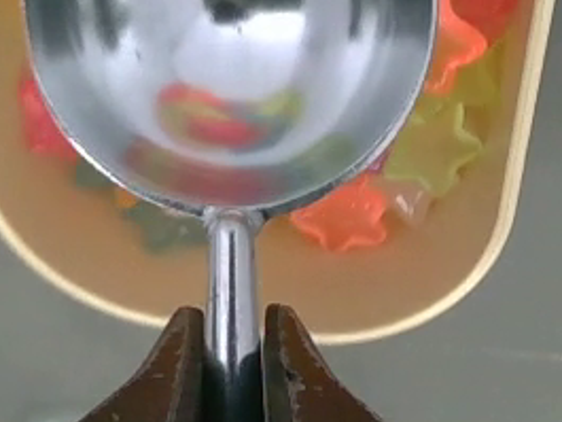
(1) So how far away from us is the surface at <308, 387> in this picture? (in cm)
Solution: Roughly 10.5 centimetres from the viewpoint.
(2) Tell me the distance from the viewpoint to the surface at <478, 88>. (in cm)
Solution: Somewhere near 15.7 centimetres.
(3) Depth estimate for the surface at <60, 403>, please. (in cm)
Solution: It's about 27.0 centimetres away.
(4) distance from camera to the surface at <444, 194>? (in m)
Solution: Looks like 0.173 metres.
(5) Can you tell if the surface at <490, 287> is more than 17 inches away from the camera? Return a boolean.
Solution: false
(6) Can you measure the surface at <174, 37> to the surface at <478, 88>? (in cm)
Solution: Roughly 6.4 centimetres.
